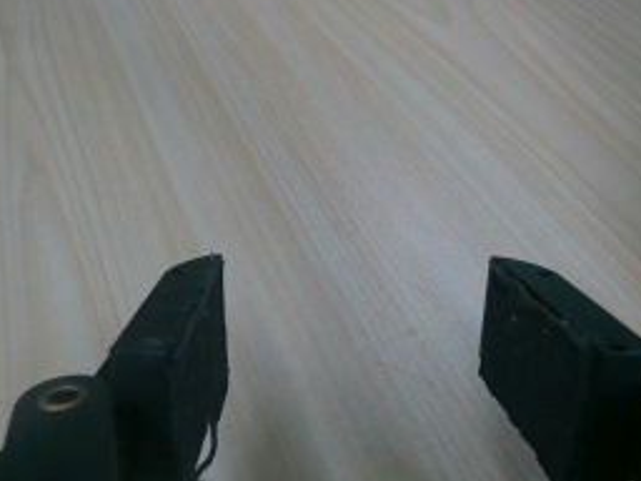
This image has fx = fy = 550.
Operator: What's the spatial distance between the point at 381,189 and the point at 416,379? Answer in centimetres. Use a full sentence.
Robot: The direct distance between the point at 381,189 and the point at 416,379 works out to 6 centimetres.
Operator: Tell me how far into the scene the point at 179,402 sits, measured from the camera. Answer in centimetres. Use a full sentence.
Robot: The z-distance from the camera to the point at 179,402 is 7 centimetres.
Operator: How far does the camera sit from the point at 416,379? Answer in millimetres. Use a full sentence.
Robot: Measured from the camera, the point at 416,379 is 138 millimetres away.
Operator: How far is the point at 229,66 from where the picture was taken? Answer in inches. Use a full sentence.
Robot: From where the picture was taken, the point at 229,66 is about 8 inches away.
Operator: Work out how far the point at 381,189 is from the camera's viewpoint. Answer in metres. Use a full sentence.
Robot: In camera coordinates, the point at 381,189 has a depth of 0.18 metres.
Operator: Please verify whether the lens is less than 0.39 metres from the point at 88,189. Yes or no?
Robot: Yes
